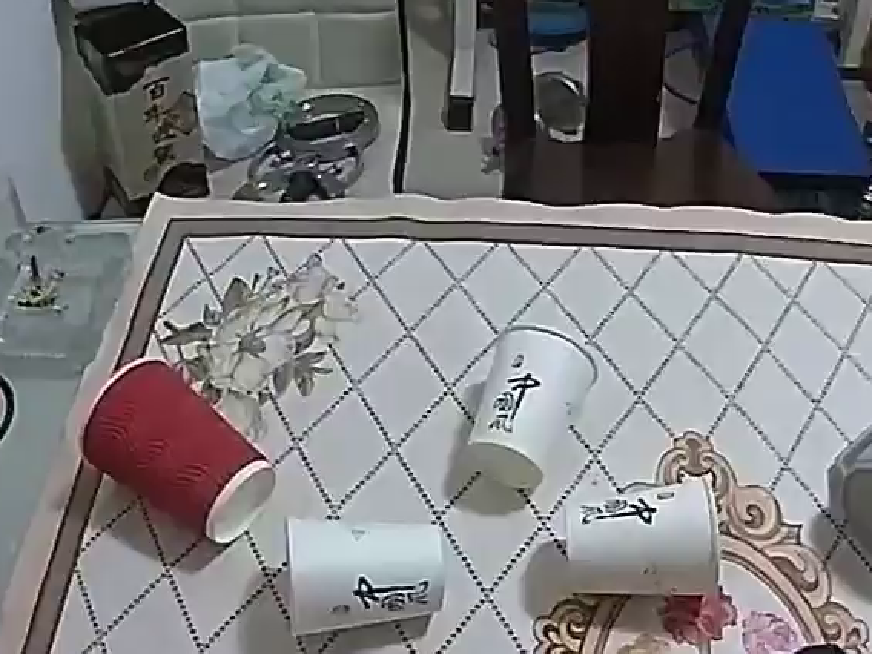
**Question:** With y measured upward from the image's bottom edge, which of the white paper cup at 349,578 or the red ribbed cup at 152,432 comes first when sorting by y descending?
**Answer:** the red ribbed cup

**Question:** If I put my fingers on the left side of the white paper cup at 349,578, from the camera's view, are they between the white paper cup at 349,578 and the red ribbed cup at 152,432?
**Answer:** yes

